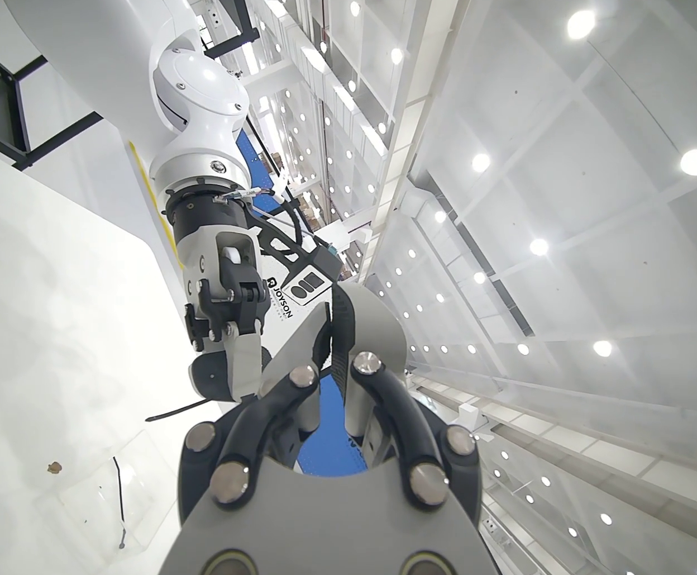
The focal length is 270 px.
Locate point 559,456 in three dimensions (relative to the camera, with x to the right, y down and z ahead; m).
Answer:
(2.629, 2.101, 3.363)

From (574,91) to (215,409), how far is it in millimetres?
3048

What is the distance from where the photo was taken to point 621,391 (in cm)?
257.8

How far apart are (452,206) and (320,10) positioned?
332.4 centimetres

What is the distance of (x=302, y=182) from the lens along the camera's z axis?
210.91 inches

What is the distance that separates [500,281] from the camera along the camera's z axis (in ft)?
11.238

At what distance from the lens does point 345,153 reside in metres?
4.789

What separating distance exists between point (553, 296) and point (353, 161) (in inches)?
138.27

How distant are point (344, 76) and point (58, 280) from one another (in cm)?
472.6

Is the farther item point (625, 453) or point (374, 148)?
point (374, 148)

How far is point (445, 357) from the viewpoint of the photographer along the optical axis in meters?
5.405

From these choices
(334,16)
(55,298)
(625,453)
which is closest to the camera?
(55,298)

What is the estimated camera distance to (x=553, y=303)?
2.890 metres

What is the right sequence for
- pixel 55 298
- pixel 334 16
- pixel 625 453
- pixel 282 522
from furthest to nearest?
pixel 334 16 > pixel 625 453 > pixel 55 298 > pixel 282 522

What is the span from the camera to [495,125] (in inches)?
103.76

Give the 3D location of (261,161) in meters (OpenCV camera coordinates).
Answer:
(-0.565, -0.816, 1.707)

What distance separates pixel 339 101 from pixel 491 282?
3.263 metres

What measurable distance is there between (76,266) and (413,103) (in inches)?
135.68

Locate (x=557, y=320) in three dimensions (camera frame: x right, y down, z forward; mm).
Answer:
(2242, 352, 2931)

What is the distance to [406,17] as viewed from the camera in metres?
2.569

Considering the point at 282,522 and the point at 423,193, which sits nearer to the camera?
the point at 282,522

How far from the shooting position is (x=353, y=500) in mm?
59

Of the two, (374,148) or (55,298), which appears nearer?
(55,298)
